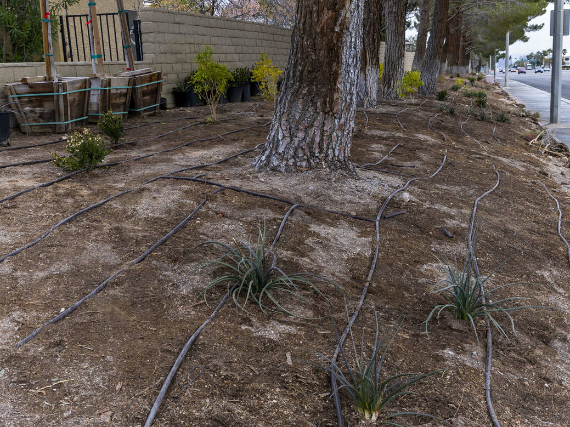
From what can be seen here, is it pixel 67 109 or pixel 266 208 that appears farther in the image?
pixel 67 109

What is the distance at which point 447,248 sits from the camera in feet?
13.8

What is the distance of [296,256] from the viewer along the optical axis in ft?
12.0

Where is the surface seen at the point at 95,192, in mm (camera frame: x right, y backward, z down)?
(-1633, -4555, -180)

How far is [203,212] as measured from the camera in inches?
165

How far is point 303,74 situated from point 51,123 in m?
3.76

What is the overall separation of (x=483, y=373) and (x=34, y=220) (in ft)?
10.5

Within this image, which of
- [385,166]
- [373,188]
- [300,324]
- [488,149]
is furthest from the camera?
[488,149]

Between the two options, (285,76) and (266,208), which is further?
(285,76)

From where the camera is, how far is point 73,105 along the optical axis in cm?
718

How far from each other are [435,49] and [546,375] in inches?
647

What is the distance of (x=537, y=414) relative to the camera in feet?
8.13

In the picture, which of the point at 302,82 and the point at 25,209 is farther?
the point at 302,82

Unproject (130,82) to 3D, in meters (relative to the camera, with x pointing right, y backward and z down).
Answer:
(-2.40, -8.23, -2.04)

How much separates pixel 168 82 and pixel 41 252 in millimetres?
7613

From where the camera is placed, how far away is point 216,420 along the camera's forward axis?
2139 millimetres

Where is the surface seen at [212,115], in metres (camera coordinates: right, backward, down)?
(-1.15, -8.42, -1.56)

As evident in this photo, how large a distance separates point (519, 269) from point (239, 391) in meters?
2.70

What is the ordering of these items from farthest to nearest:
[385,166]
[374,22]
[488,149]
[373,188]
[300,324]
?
1. [374,22]
2. [488,149]
3. [385,166]
4. [373,188]
5. [300,324]

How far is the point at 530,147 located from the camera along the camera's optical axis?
973 centimetres

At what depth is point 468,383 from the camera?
260 cm

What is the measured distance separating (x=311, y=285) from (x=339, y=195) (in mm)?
1846

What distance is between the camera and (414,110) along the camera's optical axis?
11731 millimetres
